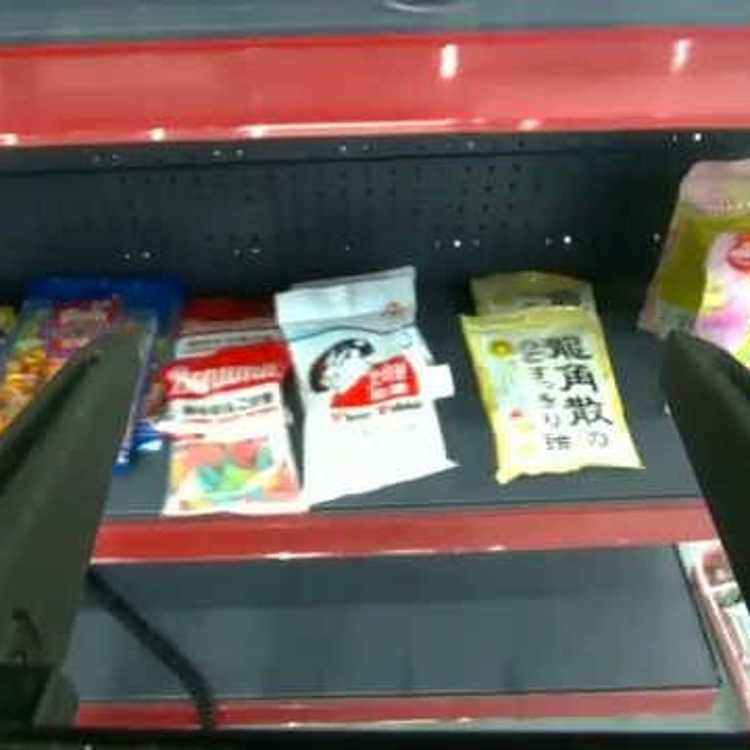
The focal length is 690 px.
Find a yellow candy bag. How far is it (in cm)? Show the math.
Pixel: (538, 346)
Opposite edges: (485, 407), (613, 379)
Apparent span = √((613 − 485)² + (407 − 379)²) = 131 px
True span ≈ 13.1 cm
Distance from the camera = focal length × true span ÷ apparent span = 690 × 13.1 ÷ 131 = 69.0 cm
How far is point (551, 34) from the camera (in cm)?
28.8
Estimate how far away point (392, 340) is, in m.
0.673
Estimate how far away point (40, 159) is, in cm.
66.9
